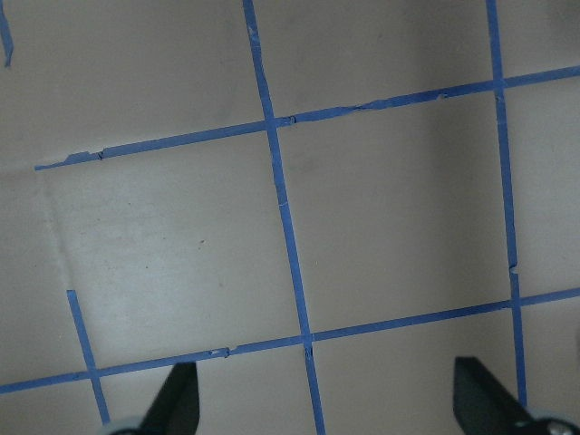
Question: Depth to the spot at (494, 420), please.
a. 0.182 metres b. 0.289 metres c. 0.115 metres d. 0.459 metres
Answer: c. 0.115 metres

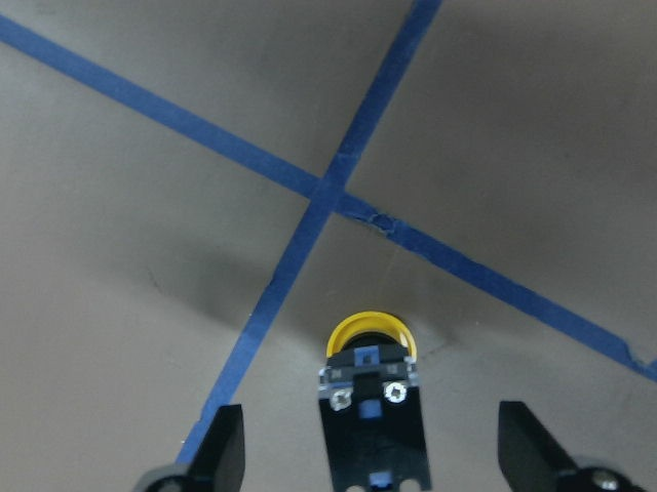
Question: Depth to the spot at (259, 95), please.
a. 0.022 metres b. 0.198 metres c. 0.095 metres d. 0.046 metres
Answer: b. 0.198 metres

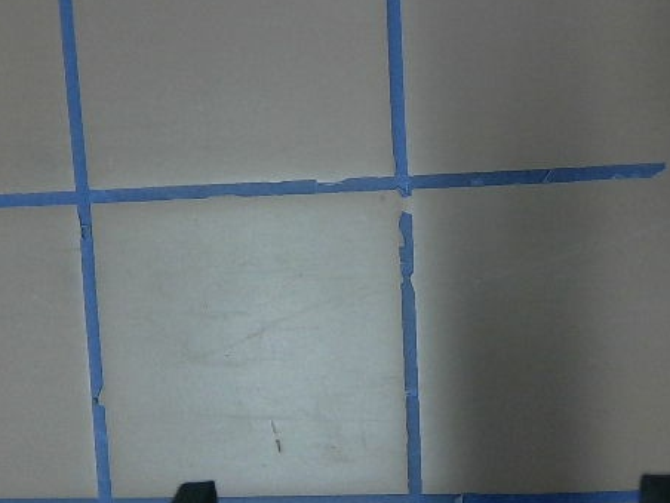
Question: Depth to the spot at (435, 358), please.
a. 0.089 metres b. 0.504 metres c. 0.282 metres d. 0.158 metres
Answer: b. 0.504 metres

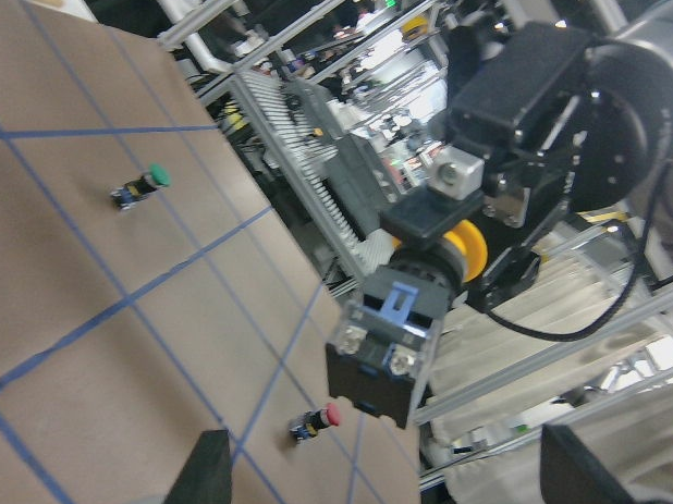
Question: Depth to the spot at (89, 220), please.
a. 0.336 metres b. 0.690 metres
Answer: b. 0.690 metres

